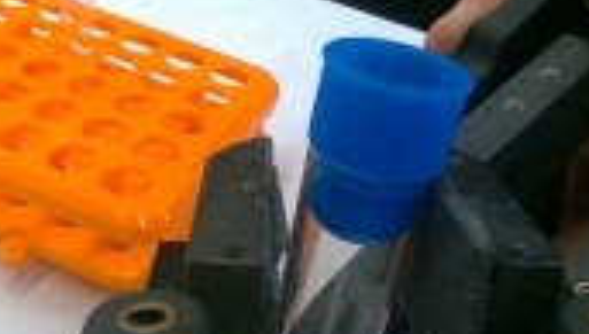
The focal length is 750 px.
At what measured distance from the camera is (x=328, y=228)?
0.090 meters

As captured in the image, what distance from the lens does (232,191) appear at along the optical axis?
0.091m

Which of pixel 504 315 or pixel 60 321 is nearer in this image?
pixel 504 315

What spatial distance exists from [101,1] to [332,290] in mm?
413

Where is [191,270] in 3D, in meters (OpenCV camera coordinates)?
(-0.011, 0.011, 0.076)

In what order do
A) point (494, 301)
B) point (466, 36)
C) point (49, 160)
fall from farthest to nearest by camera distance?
point (49, 160) > point (466, 36) > point (494, 301)

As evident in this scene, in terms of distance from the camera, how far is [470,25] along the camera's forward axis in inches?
5.75

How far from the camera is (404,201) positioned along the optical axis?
0.087 m

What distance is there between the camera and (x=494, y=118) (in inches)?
5.20

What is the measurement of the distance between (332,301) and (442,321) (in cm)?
1.4

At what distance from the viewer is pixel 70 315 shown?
27.3cm

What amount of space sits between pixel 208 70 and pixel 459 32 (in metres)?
0.197

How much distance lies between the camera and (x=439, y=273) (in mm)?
85

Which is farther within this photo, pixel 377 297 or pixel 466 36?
pixel 466 36

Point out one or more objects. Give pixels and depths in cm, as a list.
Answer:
- blue cap (377, 149): 8.4 cm

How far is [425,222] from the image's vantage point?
9.0 centimetres

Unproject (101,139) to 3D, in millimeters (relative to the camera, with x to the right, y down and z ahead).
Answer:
(-74, -10, 285)
